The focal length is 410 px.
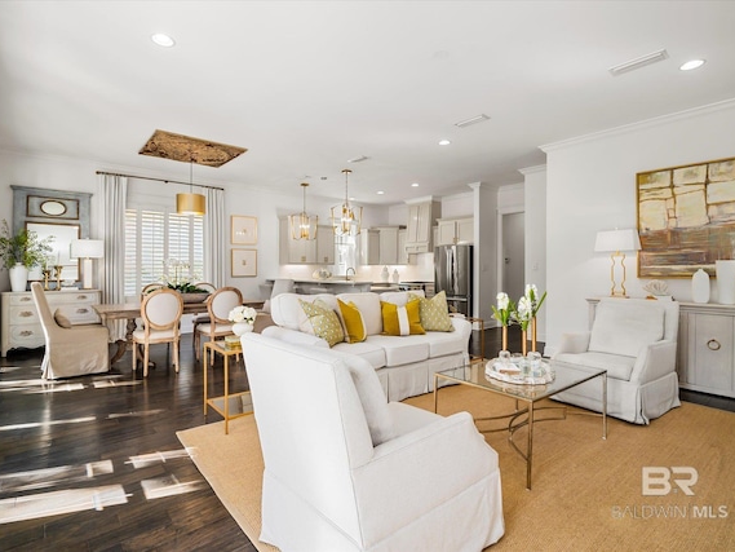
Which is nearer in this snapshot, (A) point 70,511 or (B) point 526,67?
(A) point 70,511

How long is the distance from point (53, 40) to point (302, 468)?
346 cm

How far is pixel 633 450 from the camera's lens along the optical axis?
2779mm

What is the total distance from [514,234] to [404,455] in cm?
810

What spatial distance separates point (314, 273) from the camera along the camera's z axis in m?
9.00

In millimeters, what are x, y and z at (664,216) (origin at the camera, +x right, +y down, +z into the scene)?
(3212, -643, 4483)

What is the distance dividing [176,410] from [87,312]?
352 cm

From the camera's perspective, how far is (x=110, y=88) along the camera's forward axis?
3658mm

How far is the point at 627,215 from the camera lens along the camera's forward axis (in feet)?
15.7

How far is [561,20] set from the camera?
8.90ft

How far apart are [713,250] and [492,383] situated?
323 centimetres

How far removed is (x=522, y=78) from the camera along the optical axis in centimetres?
351

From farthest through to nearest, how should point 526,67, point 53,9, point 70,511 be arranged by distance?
point 526,67 > point 53,9 > point 70,511

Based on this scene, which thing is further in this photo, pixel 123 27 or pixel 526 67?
pixel 526 67

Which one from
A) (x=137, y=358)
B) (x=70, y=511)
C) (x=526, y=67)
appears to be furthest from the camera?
(x=137, y=358)

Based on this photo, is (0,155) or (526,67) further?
(0,155)

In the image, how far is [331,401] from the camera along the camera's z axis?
53.8 inches

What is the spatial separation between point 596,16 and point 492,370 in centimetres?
244

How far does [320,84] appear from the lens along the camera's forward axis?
3.61 m

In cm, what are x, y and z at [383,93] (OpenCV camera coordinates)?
(14, -170, 380)

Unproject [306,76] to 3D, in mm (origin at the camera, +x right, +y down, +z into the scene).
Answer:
(-523, -1703, 3469)

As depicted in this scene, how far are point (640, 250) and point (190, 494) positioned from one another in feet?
16.1

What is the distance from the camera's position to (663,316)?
3.70 m
